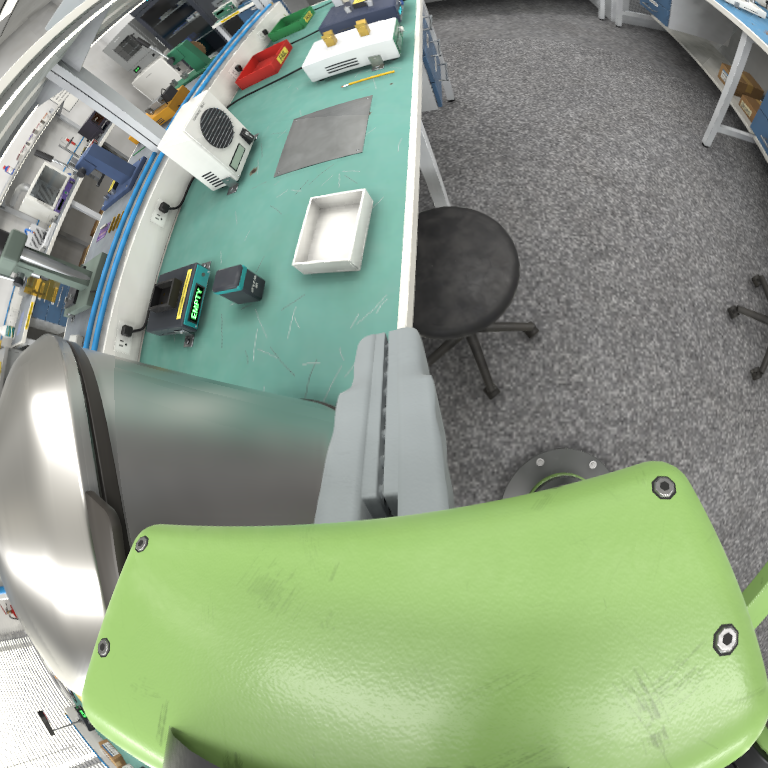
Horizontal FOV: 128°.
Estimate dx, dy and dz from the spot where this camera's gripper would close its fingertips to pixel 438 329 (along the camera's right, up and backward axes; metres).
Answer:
(0.106, 0.088, -0.538)

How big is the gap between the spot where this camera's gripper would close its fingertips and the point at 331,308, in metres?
0.363

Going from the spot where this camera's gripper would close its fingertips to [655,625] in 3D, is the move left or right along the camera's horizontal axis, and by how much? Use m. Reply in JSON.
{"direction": "right", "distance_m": 0.027}

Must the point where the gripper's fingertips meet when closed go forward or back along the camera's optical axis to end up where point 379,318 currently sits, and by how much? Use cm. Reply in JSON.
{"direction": "forward", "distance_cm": 31.4}

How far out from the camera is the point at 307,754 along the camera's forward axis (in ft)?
0.072

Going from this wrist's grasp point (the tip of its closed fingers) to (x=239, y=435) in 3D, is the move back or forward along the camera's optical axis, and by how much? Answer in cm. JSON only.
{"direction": "forward", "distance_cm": 6.7}

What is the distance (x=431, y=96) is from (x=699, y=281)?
4.118 ft

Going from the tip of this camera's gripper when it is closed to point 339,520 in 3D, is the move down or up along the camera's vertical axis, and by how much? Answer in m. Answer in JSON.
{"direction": "down", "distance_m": 0.049}

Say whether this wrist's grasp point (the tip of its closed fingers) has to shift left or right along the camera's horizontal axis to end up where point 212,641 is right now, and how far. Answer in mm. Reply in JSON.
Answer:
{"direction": "left", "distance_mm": 30}

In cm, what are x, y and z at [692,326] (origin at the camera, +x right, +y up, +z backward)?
(116.7, 21.7, -91.5)

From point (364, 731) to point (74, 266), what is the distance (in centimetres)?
134.7

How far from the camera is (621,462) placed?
0.962 meters

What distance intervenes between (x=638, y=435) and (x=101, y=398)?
1.322 metres

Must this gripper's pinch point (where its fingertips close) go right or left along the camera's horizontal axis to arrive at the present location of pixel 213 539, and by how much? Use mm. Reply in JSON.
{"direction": "left", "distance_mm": 35}

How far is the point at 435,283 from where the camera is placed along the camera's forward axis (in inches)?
27.40

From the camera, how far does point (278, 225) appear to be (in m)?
0.560

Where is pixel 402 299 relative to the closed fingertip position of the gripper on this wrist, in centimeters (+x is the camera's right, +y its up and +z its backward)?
(2.0, 9.2, -30.7)

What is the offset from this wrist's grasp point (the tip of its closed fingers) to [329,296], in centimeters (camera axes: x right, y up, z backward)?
(-8.5, 10.7, -34.8)

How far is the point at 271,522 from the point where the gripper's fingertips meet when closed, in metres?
0.147

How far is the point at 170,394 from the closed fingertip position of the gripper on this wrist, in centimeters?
14.2
